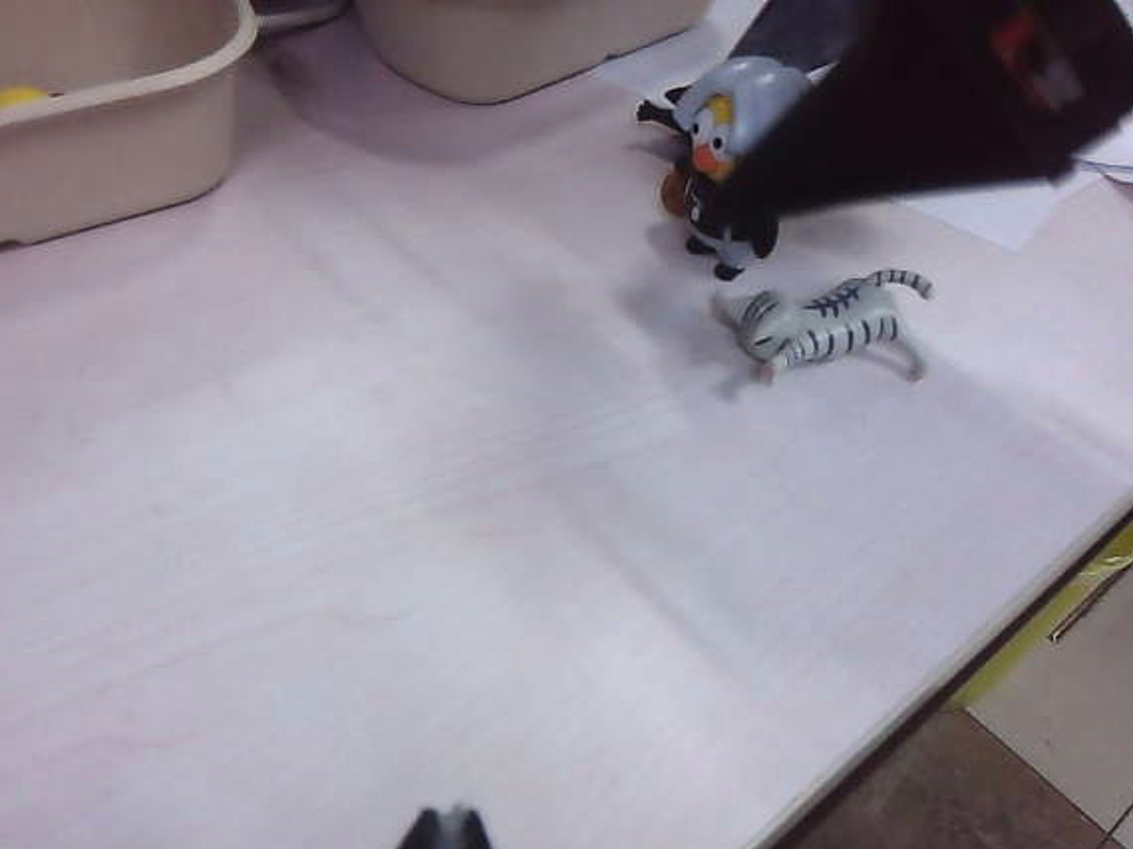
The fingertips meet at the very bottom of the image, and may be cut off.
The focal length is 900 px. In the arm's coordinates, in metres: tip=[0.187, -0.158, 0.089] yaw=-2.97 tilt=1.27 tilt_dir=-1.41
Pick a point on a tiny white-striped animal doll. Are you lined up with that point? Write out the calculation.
Tiny white-striped animal doll: pixel (784, 333)
Where the gripper would land if lowered vertically: below the image
Error right in the image: about 0.076 m
Error up in the image: about 0.164 m
Image right, in the arm's axes = (cos(yaw), sin(yaw)) = (cos(-2.97), sin(-2.97)) = (-0.985, -0.171)
Image up, in the arm's axes = (-sin(yaw), cos(yaw)) = (0.171, -0.985)
Move = error right * image right + error up * image up = 0.076 * (-0.985, -0.171) + 0.164 * (0.171, -0.985) = (-0.047, -0.175) m
New position = tip + move = (0.187, -0.158) + (-0.047, -0.175) = (0.140, -0.333) m
Length of the move = sqrt((-0.047)^2 + (-0.175)^2) = 0.181 m
Lined up (within 0.02 m)? 0.181 >= 0.02, so no
